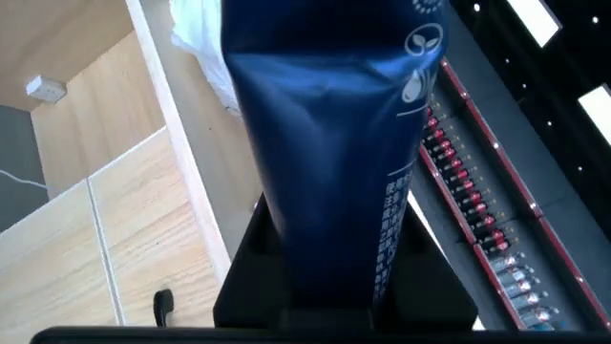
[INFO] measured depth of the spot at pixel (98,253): 36.5 centimeters
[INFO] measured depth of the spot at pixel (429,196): 195.1 centimeters
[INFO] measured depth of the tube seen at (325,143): 4.8 centimeters
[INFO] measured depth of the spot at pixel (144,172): 34.9 centimeters
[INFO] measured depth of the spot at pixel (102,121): 103.1 centimeters
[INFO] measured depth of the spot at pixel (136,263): 34.1 centimeters
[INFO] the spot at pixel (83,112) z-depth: 106.9 centimeters
